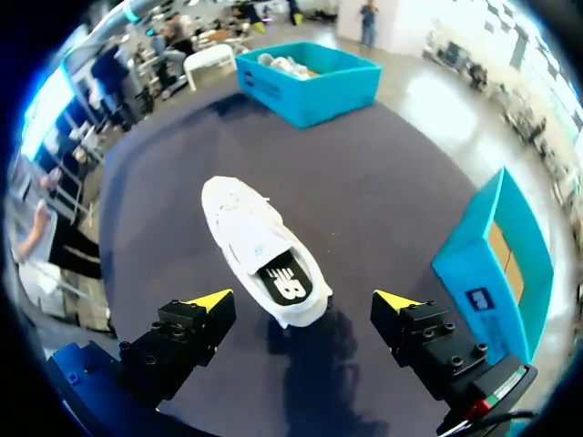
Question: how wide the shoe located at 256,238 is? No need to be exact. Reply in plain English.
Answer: About 87 mm.

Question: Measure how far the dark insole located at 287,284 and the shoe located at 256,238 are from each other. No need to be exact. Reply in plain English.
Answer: Close to 79 mm.

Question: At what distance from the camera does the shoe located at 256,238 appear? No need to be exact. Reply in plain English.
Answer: Depth: 224 mm.

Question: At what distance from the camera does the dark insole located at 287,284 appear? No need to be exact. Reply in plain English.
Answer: 252 mm from the camera.

